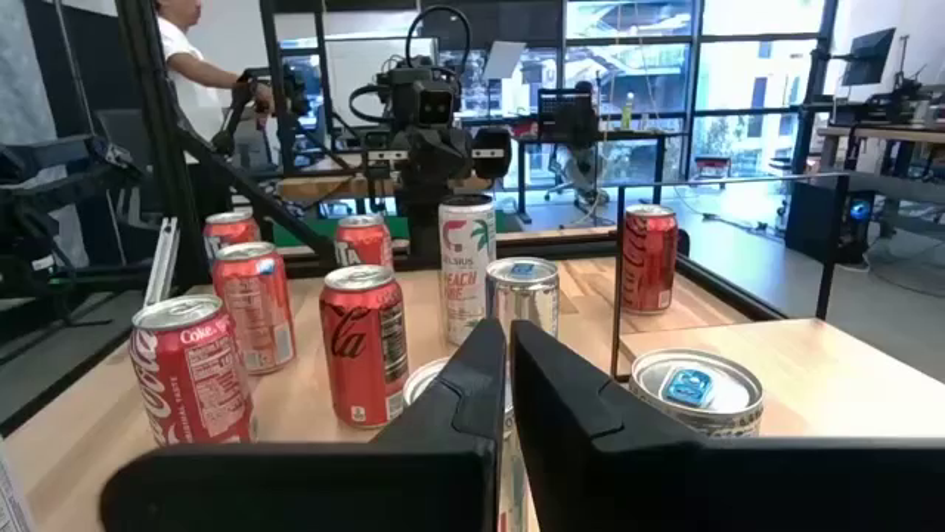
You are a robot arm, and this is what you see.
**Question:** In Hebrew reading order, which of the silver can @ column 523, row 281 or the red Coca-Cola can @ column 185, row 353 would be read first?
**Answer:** the silver can

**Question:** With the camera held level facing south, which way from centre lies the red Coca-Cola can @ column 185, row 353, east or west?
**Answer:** east

